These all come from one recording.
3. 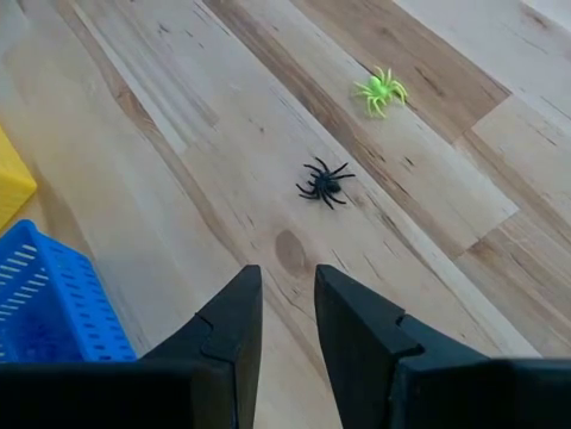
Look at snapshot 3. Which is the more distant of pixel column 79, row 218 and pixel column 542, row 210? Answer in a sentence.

Pixel column 79, row 218 is further away.

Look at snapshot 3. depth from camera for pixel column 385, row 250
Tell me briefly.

About 222 millimeters.

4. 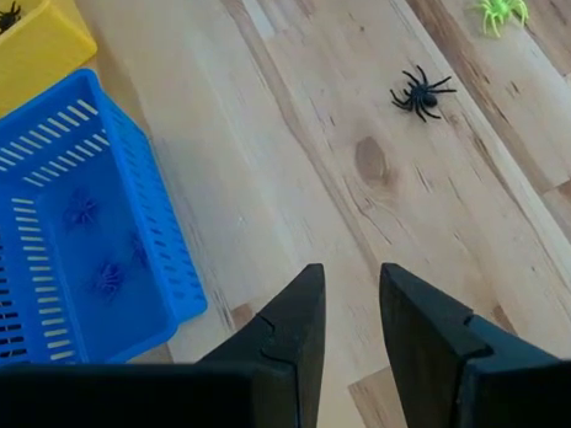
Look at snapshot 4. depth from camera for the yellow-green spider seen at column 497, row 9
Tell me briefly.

Close to 214 millimeters.

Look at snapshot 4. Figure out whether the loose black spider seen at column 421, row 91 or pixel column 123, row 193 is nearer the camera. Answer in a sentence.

That would be the loose black spider seen at column 421, row 91.

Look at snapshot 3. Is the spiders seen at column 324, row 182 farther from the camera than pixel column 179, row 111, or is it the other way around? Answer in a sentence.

Pixel column 179, row 111 is more distant.

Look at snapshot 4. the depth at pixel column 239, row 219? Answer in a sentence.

I'd say 242 millimeters.

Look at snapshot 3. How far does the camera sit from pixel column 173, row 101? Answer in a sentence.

Its depth is about 285 millimeters.

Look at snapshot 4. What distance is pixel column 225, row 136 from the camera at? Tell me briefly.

Depth: 256 millimeters.

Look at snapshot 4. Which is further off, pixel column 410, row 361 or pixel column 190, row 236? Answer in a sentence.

It's pixel column 190, row 236.

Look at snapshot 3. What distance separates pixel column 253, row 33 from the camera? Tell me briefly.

Maybe 280 millimeters.

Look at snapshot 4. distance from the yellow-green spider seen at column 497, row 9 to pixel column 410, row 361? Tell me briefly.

Approximately 219 millimeters.

